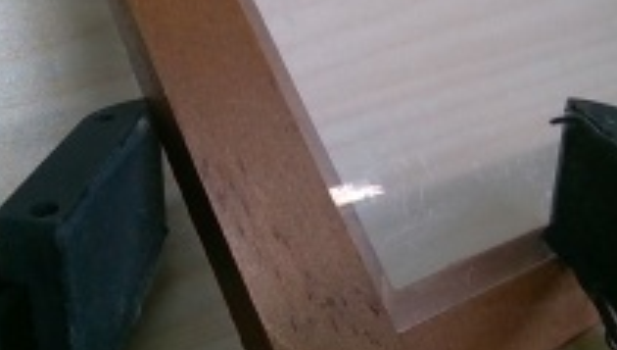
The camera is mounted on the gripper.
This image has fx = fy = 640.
<question>camera to the point at x=456, y=227 distance pls
(in centimetres)</question>
<answer>15.2 cm.</answer>
<question>distance camera the point at x=289, y=201
(in centimetres)</question>
<answer>7.5 cm.</answer>
<question>What depth would a depth sensor at the camera report for the point at x=339, y=25? (in centimetres)</question>
<answer>15.2 cm.</answer>
<question>What's the as-the-crow-flies distance from the point at x=101, y=195 to the point at x=339, y=25? (in centimetres)</question>
<answer>9.4 cm.</answer>
<question>depth from camera for the point at x=116, y=225
(in centimetres)</question>
<answer>7.6 cm.</answer>
<question>Does the point at x=542, y=245 lie beyond 19 cm of the camera? Reply YES or NO.</question>
<answer>NO.</answer>
